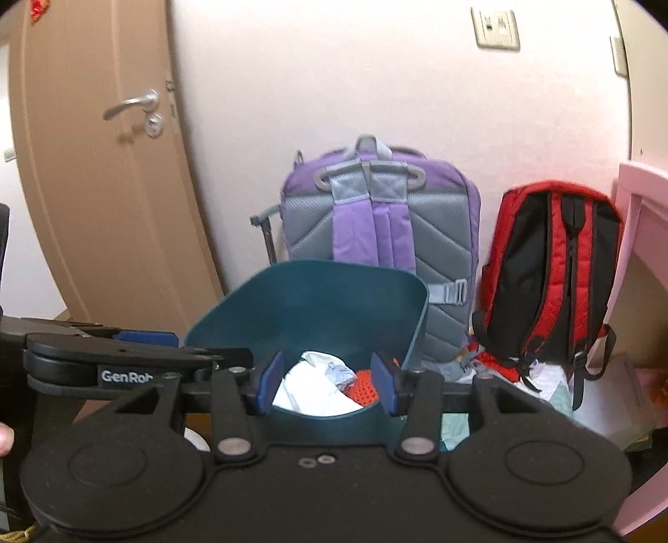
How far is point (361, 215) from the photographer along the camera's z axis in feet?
1.34

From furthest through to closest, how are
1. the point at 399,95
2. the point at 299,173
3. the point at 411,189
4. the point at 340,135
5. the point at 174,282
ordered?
the point at 174,282
the point at 340,135
the point at 399,95
the point at 299,173
the point at 411,189

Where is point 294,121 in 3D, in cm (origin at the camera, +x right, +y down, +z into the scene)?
(-7.2, -33.8, 58.4)

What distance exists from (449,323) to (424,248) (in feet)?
0.51

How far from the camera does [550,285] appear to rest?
44.7 cm

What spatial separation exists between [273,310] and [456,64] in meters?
0.53

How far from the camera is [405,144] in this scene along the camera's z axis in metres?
0.54

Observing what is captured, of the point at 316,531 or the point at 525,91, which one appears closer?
the point at 316,531

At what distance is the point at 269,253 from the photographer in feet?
2.22

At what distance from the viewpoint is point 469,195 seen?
37.6cm

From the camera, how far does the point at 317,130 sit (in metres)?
0.58

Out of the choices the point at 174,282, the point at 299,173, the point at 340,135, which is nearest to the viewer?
the point at 299,173

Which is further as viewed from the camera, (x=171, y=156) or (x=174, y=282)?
(x=174, y=282)

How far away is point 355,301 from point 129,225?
676 millimetres

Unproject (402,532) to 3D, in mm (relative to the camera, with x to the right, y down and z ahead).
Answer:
(11, 38, 35)

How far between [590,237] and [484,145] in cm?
26.0

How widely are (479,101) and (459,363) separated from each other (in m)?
0.49

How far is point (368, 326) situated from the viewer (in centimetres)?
42.6

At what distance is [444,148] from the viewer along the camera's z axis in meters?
0.51

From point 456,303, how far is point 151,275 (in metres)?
0.79

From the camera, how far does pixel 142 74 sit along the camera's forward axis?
503 millimetres

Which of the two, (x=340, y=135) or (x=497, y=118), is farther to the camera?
(x=340, y=135)

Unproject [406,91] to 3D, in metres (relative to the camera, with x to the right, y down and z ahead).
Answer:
(0.141, -0.355, 0.482)
